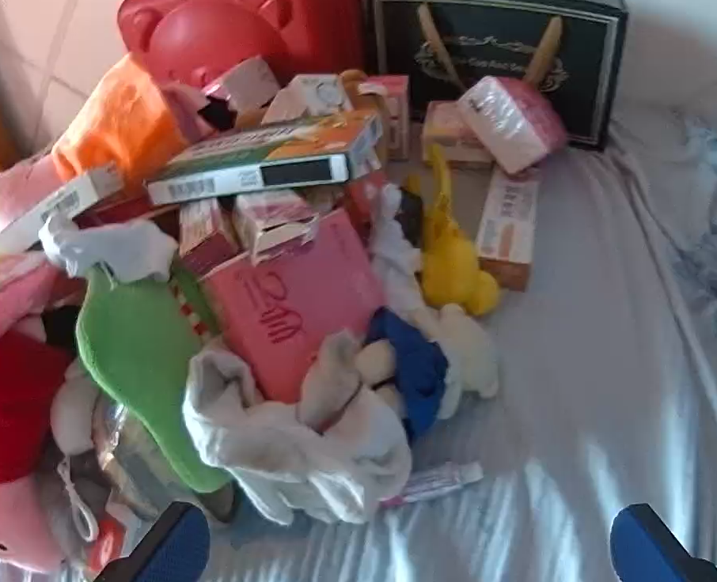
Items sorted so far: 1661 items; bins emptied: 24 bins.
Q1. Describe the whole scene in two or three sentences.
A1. A jumble of cartons, plush toys and fabric items is heaped on the left and middle of a light bluish-grey sheet. Behind the heap are a red object with a molded animal face and a dark box or bag with tan handles. The right side of the sheet is mostly clear, and two dark blue gripper tips show at the bottom edge.

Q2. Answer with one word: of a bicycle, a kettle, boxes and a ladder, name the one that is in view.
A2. Boxes

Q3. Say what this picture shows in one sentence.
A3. A cluttered pile of small boxes, soft toys and cloth items lies on a pale, wrinkled sheet.

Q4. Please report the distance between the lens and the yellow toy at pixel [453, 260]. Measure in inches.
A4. 15.0

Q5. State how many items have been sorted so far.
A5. So far, 1661 items have been sorted.

